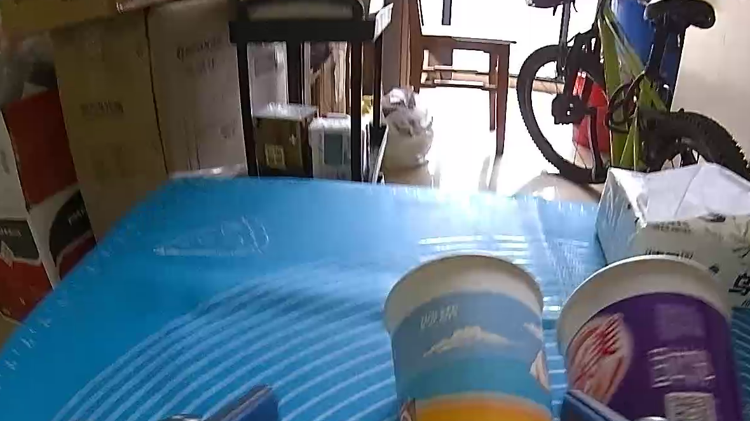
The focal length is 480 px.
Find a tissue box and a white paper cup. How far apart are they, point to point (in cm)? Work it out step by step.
Tissue box: pixel (701, 213), depth ≈ 25.0 cm
White paper cup: pixel (461, 316), depth ≈ 16.8 cm
Offset in the image plane ≈ 16.5 cm
Depth offset = 25.0 - 16.8 = 8.2 cm
Straight-line distance = √(offset in the image plane² + depth offset²) = √(16.5² + 8.2²) = 18.4 cm
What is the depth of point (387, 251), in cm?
31.1
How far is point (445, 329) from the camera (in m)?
0.166
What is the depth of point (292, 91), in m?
0.939
